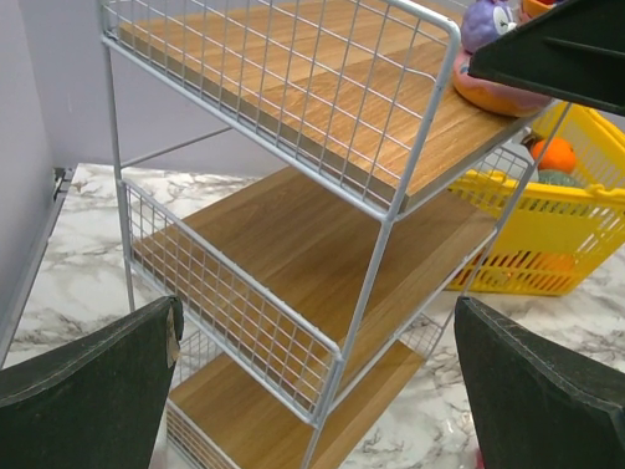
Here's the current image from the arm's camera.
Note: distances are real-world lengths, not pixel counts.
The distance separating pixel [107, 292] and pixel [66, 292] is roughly 49 millimetres.
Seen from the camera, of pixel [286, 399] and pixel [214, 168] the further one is pixel [214, 168].
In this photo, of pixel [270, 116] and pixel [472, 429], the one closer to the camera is pixel [270, 116].
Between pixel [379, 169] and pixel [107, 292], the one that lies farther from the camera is pixel [107, 292].
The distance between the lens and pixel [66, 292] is 635 millimetres.
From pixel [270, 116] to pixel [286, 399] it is 184 millimetres.
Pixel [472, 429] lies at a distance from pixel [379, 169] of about 501 millimetres.
